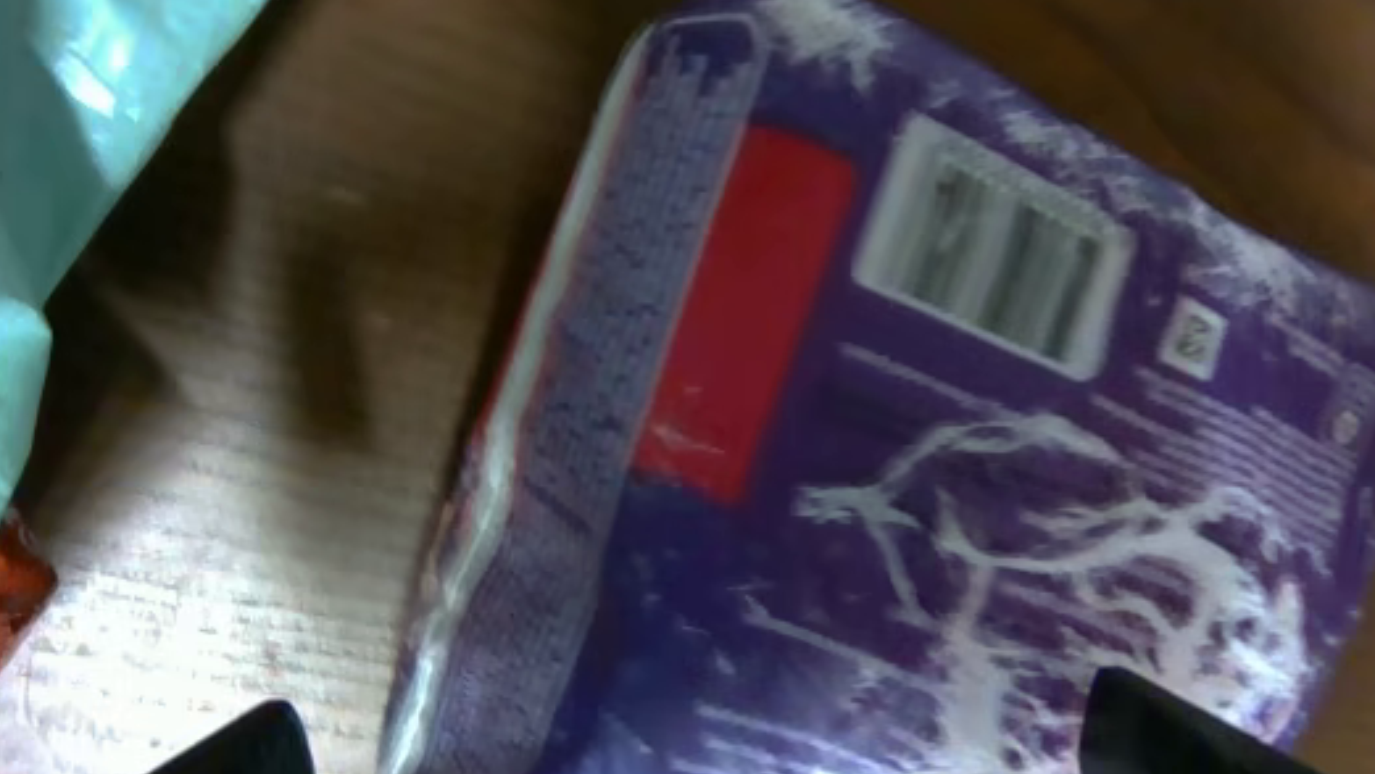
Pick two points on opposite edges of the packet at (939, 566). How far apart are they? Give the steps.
True size ≈ 11.9 cm
Edges: (499, 393), (1308, 712)
Size in pixels = √((1308 − 499)² + (712 − 393)²) = 870 px
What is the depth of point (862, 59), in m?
0.085
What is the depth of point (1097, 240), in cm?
9.5
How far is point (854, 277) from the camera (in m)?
0.088
